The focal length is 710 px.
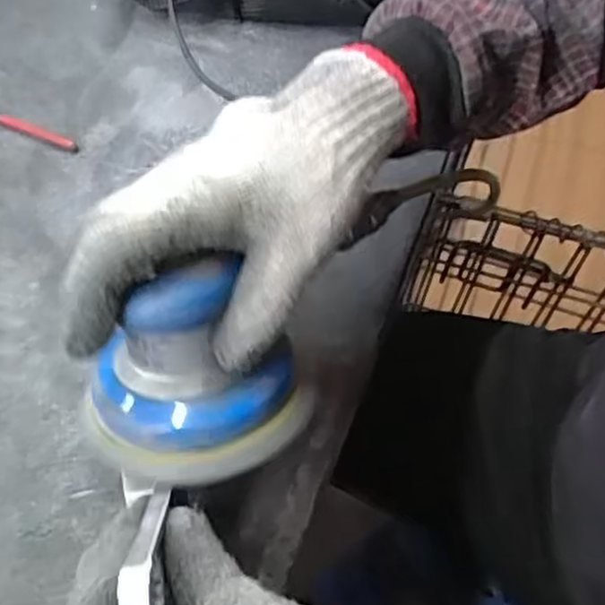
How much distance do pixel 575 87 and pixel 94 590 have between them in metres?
0.32

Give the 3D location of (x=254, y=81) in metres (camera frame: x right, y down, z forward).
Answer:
(-0.037, -0.169, 0.527)

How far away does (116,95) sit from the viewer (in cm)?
51.3

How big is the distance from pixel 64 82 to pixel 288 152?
0.30 meters

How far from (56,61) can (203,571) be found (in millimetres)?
410

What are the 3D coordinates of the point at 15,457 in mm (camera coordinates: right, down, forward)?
(-156, 83, 382)

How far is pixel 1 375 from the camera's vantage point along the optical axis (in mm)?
406

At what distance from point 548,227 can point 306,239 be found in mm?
606

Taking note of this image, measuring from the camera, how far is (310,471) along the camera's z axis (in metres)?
0.38

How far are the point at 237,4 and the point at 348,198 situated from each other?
0.31 m

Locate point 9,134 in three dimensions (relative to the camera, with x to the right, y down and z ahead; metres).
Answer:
(-0.215, -0.123, 0.493)

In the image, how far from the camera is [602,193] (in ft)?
4.42

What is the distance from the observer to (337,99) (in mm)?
310

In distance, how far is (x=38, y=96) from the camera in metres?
0.51

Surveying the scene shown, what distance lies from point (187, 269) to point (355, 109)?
101 millimetres

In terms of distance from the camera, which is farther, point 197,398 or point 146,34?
point 146,34

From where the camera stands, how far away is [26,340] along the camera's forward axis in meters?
0.42

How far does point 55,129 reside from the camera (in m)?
0.49

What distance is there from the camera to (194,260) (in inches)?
11.97
